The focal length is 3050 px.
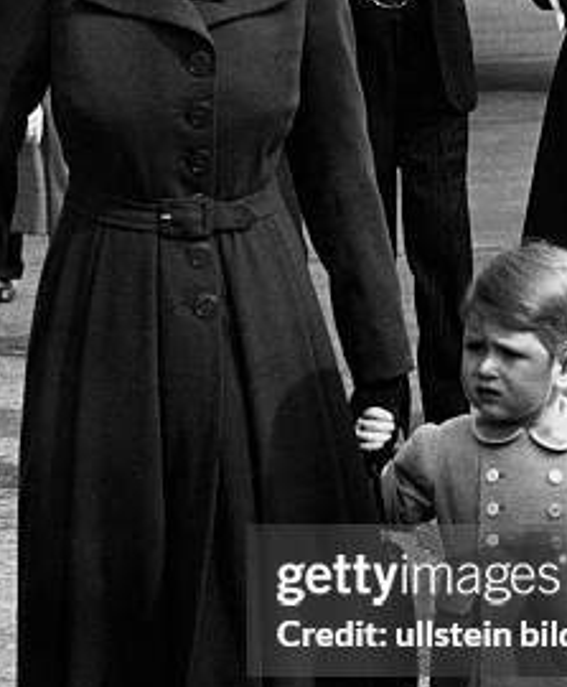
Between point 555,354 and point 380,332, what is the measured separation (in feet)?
0.98

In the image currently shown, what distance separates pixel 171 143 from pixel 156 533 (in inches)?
22.5

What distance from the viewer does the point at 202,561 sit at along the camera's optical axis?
4452 millimetres

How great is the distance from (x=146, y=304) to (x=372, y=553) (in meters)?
0.51

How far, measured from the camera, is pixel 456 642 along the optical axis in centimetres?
460

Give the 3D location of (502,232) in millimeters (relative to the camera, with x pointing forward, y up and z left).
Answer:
(12536, 454, -897)

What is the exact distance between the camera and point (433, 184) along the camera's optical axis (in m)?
8.48

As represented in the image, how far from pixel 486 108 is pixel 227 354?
1281 cm

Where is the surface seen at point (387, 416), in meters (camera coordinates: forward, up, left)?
(4.64, -0.11, -0.16)

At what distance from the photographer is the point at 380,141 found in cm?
841

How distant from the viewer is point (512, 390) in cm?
454

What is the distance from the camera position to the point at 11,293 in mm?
11253

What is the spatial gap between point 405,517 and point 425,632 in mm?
246

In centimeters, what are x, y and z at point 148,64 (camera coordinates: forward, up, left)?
(449, 41, 20)

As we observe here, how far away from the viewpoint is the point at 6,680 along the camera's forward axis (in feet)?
21.0

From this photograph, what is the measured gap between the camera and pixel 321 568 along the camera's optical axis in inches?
178

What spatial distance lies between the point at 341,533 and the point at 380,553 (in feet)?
0.31

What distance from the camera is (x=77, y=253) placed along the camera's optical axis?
4578 mm
